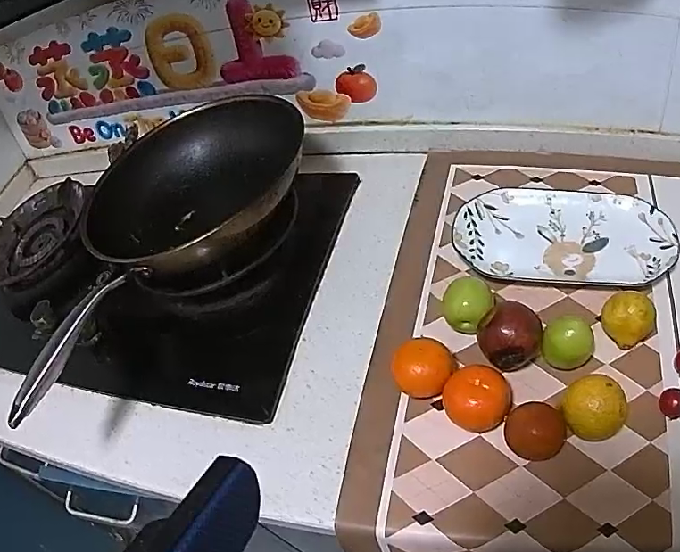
How far does point 575,112 lie from the point of view of this shot, in centimeters?
=> 70.9
Would you say the black pan at 193,174 or the stove at 212,352 is farther from the camera?
=> black pan
Need depth of point 342,280 from the camera. Measure in centimeters.
=> 68.0
Compare the checked mat at 533,514 with point 167,434: which one is closer to the camera?
=> checked mat at 533,514
Find the depth of the long plate at 564,236. Measure in centimeters.
=> 63.6
Compute the depth of point 606,503 in camera coordinates. Measure in centimeters.
=> 42.0
